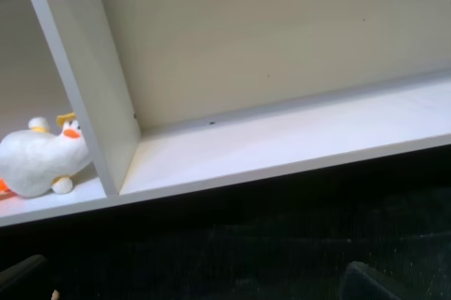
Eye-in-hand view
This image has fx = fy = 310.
One statement says the white duck plush is right of the image centre; another says it is left. Which should be rejected, the first or the second?
The first
Trimming one side off the image so that the white duck plush stays in, which side goes, the left or right?
Right
